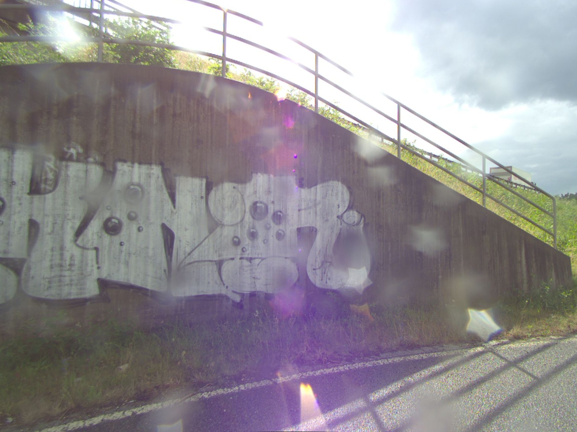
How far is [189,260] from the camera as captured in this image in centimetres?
539

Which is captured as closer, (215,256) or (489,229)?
(215,256)

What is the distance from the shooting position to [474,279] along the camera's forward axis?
7.27m

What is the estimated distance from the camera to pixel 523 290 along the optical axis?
681cm

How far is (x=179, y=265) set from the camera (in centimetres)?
531

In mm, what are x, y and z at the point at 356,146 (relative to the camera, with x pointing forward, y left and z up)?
(6706, -1296, 1274)

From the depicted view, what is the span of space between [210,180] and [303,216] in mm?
1685

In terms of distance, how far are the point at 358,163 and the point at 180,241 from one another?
350 centimetres

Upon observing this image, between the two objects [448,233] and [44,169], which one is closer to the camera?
[44,169]

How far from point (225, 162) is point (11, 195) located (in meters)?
2.75

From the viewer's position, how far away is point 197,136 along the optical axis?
555cm

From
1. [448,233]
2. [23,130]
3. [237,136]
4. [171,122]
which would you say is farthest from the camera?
[448,233]

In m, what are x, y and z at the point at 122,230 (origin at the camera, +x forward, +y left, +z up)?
(5.01, 2.30, -0.19)

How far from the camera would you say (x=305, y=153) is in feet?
20.5

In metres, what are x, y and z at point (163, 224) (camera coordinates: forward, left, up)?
(5.19, 1.80, -0.12)

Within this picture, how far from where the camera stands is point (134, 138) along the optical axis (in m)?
5.17

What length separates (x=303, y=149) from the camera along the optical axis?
624 cm

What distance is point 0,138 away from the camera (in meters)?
4.37

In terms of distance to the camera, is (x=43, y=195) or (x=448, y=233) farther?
(x=448, y=233)

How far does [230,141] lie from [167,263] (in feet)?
6.82

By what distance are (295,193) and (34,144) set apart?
3.71 meters

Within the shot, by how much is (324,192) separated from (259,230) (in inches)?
55.1

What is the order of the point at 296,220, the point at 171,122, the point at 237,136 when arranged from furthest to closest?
the point at 296,220, the point at 237,136, the point at 171,122
